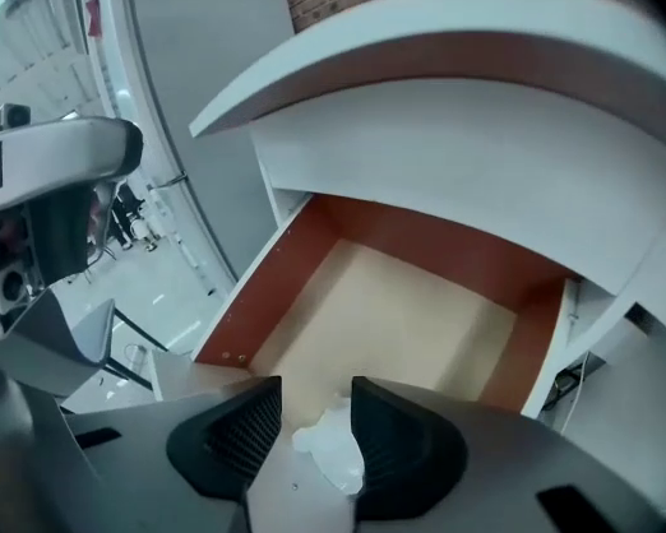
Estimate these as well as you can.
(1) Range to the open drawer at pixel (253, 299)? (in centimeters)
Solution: 23.3 centimeters.
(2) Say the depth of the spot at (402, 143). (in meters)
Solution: 0.097 meters.
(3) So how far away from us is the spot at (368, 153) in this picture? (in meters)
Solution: 0.115 meters.
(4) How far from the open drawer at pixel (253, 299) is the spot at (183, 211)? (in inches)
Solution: 15.4 inches.
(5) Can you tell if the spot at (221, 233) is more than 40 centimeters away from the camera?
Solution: Yes.
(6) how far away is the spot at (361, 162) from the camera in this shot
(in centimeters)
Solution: 12.2 centimeters.
